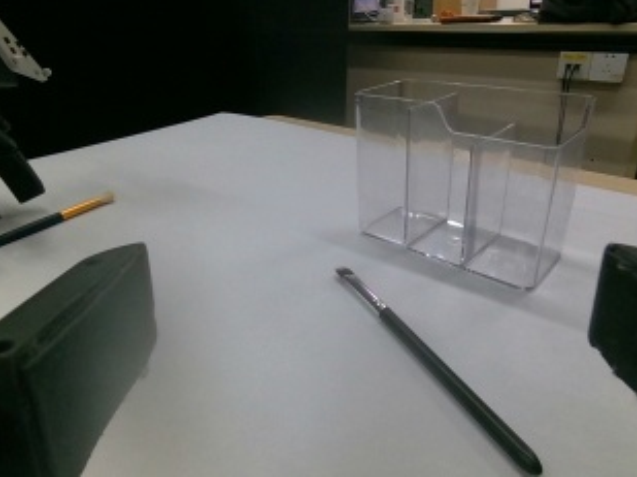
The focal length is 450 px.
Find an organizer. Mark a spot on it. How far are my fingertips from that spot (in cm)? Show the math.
Where the fingertips would meet: pixel (364, 254), depth ≈ 11.2 cm
Organizer: pixel (471, 149), depth ≈ 24.1 cm
Forward = object depth − fingertip depth = 24.1 − 11.2 = 12.9 cm
Right of the fingertips ≈ 6.8 cm
Down from the fingertips ≈ -4.9 cm
Straight-line distance = √(forward² + right² + down²) = √(12.9² + 6.8² + (-4.9)²) = 15.4 cm
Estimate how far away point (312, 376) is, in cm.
20.7
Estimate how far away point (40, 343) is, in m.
0.056
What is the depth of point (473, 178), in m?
0.249
